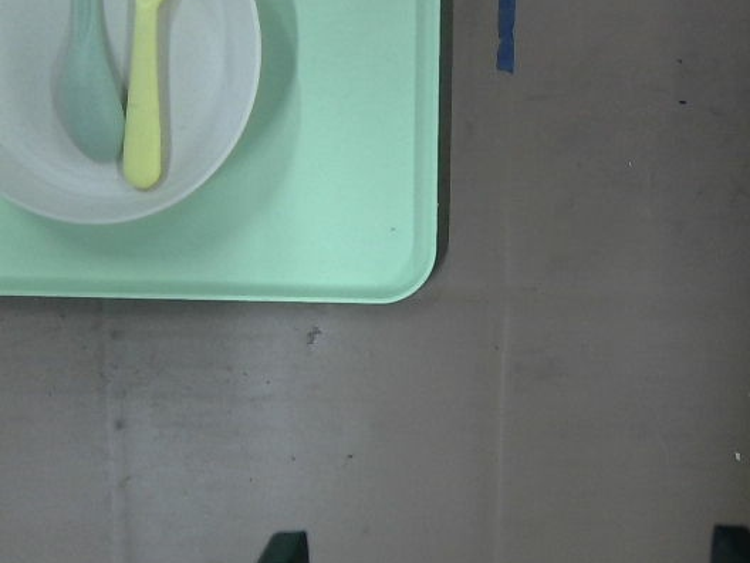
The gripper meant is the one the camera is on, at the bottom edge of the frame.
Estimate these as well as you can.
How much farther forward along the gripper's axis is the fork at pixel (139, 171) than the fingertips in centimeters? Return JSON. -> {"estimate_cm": 24.1}
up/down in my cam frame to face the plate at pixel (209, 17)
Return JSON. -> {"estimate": "up"}
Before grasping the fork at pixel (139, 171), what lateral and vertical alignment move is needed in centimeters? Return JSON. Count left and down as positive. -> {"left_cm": 20.3, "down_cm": -11.4}
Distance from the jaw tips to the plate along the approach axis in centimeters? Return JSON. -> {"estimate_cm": 24.6}
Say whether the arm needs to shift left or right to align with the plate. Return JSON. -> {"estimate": "left"}
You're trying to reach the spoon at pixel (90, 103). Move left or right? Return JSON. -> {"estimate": "left"}
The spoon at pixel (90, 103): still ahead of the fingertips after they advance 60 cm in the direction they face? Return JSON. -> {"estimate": false}
